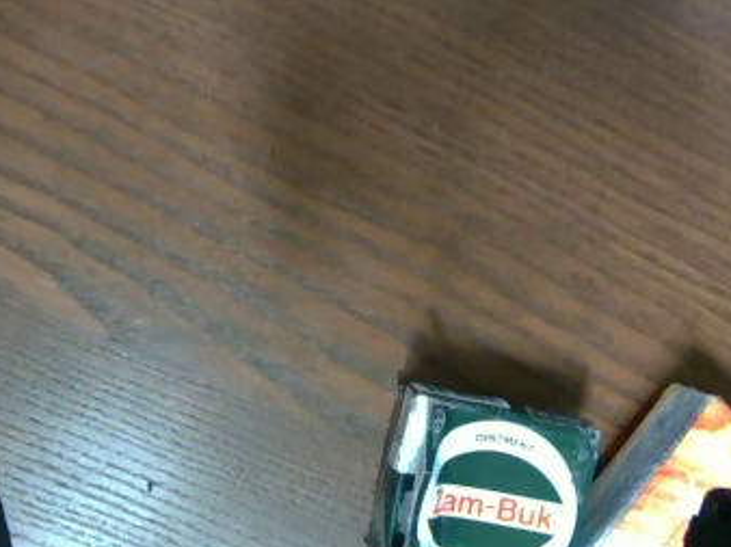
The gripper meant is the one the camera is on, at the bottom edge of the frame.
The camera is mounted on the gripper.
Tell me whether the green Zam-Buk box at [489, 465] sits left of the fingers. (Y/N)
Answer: N
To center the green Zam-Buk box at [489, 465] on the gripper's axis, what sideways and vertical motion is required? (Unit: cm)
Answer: right by 4.6 centimeters, down by 7.2 centimeters
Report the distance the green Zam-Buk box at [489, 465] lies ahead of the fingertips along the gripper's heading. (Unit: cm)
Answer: 9.7 centimeters
